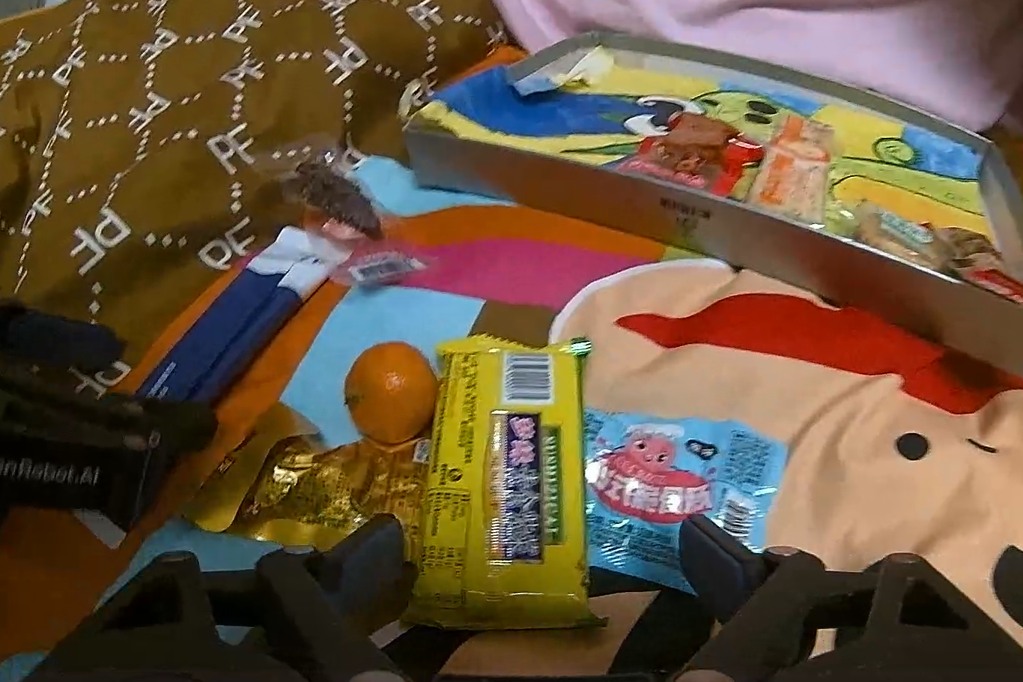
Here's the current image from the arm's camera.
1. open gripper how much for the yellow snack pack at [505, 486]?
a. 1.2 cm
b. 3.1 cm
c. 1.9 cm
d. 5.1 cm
d.
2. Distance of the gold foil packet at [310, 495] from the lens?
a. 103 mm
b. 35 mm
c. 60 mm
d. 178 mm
d.
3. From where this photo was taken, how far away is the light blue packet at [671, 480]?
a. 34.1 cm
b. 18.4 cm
b.
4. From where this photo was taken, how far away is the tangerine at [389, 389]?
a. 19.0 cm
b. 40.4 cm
a.
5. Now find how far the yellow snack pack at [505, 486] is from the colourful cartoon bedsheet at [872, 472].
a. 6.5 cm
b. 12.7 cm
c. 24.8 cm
b.
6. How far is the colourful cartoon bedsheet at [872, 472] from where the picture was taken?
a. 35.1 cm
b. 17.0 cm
b.
